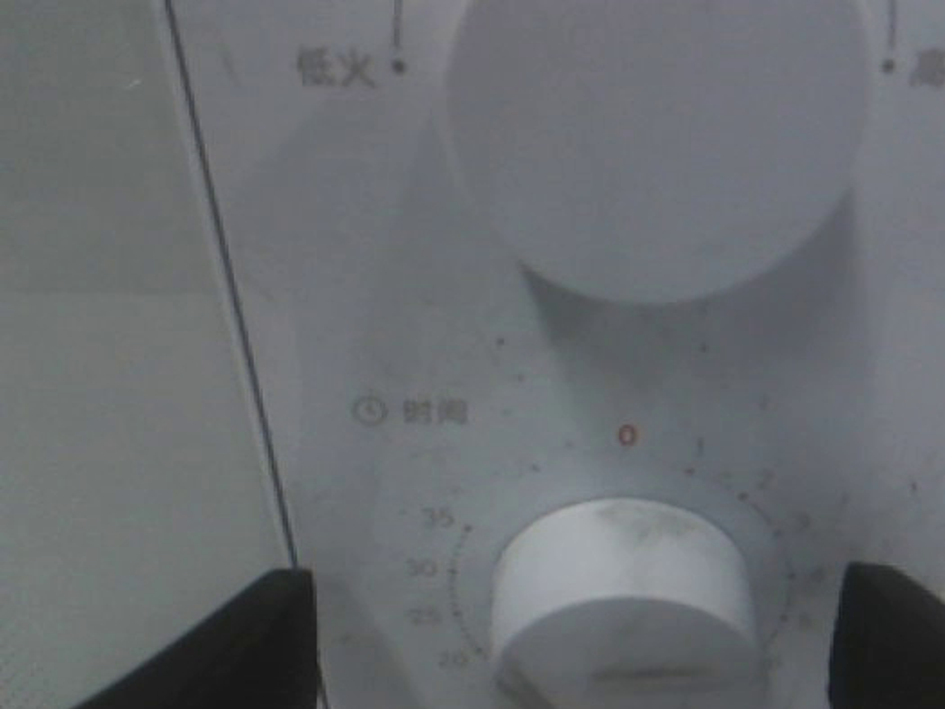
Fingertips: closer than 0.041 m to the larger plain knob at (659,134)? No
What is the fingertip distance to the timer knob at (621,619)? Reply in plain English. The timer knob at (621,619) is located 0.5 in from the end effector's fingertips.
